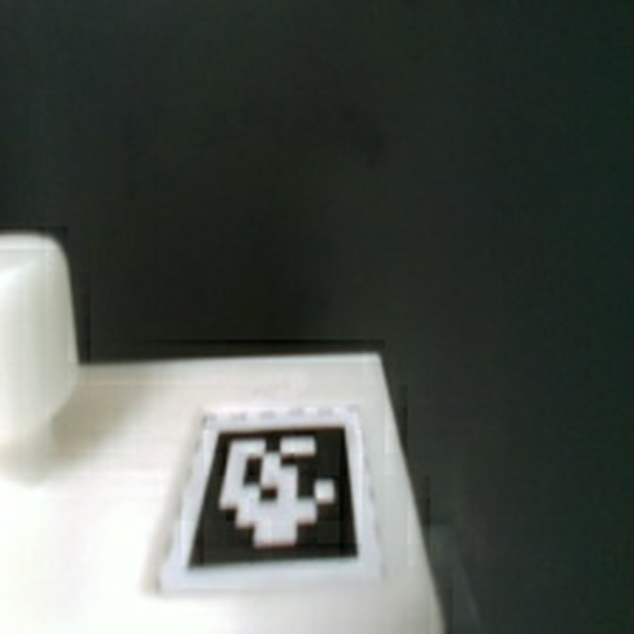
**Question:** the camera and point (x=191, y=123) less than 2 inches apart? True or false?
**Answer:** false

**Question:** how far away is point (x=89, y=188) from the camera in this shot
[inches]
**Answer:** I'd say 4.9 inches.

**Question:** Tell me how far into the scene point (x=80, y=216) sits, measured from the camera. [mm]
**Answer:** 127 millimetres from the camera.

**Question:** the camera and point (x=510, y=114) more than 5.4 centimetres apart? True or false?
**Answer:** true

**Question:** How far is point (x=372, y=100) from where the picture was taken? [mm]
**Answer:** Approximately 124 millimetres.

